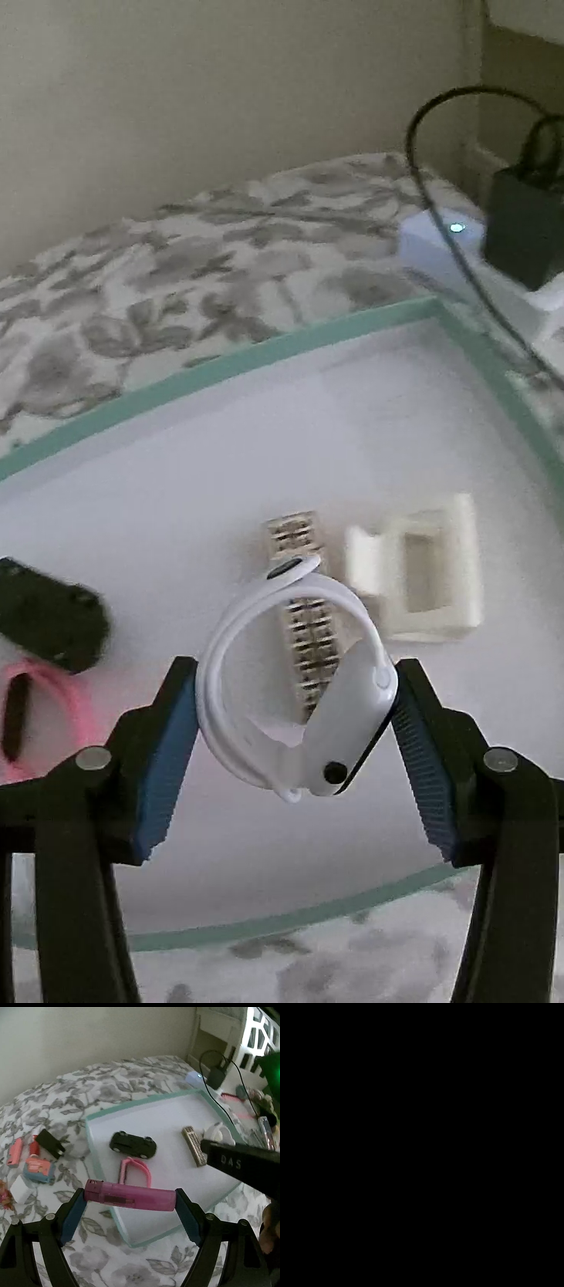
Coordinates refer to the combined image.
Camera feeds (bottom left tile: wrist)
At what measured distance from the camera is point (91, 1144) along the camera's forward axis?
20.9 cm

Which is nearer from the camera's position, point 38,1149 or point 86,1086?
point 38,1149

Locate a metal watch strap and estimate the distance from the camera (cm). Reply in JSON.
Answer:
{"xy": [193, 1146], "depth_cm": 22.3}

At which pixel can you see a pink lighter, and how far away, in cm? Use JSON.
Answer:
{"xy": [129, 1198], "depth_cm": 10.1}

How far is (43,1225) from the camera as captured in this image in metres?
0.054

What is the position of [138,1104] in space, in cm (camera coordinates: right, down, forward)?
(-0.2, -8.7, 26.0)

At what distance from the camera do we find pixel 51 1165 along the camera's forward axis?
0.631 feet

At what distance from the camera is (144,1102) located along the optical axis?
263 millimetres

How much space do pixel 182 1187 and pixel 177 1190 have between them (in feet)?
0.335

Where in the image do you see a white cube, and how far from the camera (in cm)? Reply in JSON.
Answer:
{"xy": [21, 1189], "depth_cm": 15.3}

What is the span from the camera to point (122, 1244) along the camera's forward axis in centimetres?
15.4

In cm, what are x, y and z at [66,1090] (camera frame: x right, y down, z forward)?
(-20.4, -16.7, 31.2)

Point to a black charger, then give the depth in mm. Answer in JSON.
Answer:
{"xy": [50, 1144], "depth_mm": 188}

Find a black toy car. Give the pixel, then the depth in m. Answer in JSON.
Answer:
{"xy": [132, 1145], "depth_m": 0.205}

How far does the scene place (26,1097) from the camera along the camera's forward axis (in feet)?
1.014

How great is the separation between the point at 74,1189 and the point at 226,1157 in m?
0.211

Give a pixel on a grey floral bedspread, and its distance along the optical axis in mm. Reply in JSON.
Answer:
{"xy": [108, 1082], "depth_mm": 326}

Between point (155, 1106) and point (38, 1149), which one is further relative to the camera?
point (155, 1106)

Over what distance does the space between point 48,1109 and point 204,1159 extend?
0.374 m

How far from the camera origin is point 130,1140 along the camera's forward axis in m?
0.208

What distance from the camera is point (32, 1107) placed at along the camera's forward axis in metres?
0.281

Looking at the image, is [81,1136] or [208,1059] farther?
[208,1059]

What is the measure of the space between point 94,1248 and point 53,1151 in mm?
174
